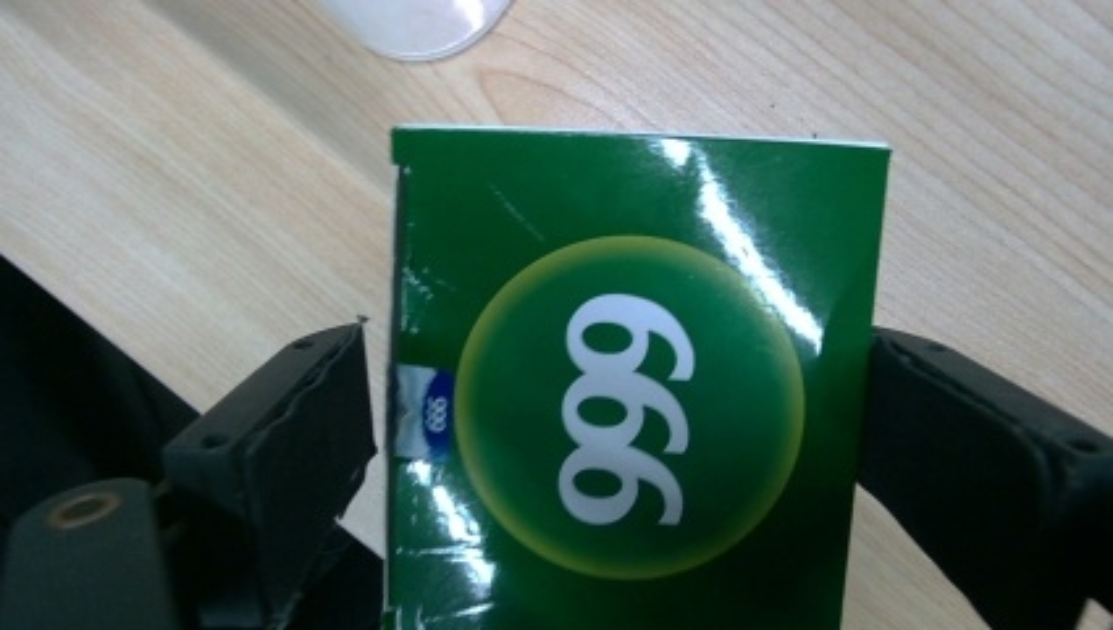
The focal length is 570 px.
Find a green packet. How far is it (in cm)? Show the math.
Location: (639, 269)
Edge pixels: (394, 377), (861, 388)
Apparent span = √((861 − 394)² + (388 − 377)²) = 467 px
Physical span ≈ 6.7 cm
Distance = focal length × physical span ÷ apparent span = 570 × 6.7 ÷ 467 = 8.2 cm
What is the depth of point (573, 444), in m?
0.081
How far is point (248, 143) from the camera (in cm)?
16.7
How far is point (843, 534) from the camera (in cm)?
8.3
